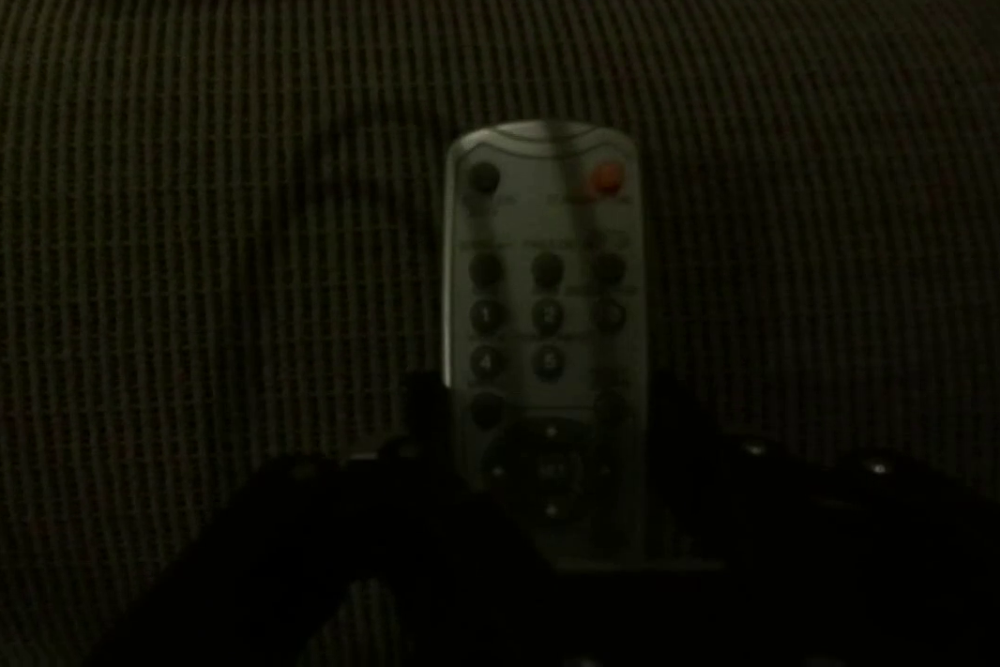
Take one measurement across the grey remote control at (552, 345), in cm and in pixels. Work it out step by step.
True size ≈ 4.6 cm
Edges: (444, 345), (646, 345)
Size in pixels = 646 - 444 = 202 px
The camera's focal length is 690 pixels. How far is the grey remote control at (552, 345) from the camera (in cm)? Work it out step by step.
Depth = focal length × true size / size in pixels = 690 × 4.6 / 202 = 15.7 cm
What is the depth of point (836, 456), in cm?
18.7
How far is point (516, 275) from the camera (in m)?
0.155
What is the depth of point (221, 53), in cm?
20.1
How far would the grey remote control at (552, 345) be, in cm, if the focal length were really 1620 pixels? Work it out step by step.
Depth = focal length × true size / size in pixels = 1620 × 4.6 / 202 = 36.9 cm
